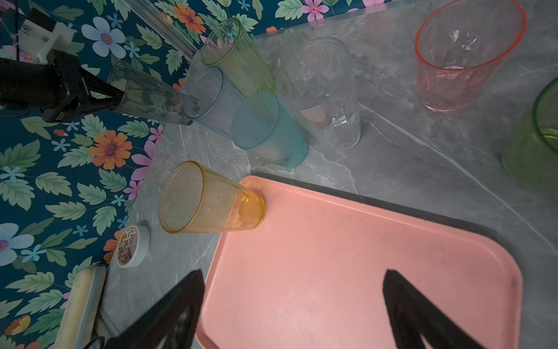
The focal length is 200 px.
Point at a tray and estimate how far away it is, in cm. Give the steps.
Pixel: (295, 277)
Opposite edges: (212, 262), (515, 262)
Apparent size = 515 - 212 = 303 px
Actual size ≈ 39.9 cm
Distance = focal length × actual size / apparent size = 200 × 39.9 / 303 = 26.3 cm
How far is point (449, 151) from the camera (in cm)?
24.6
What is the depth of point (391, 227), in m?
0.249
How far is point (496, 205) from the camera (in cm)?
21.2
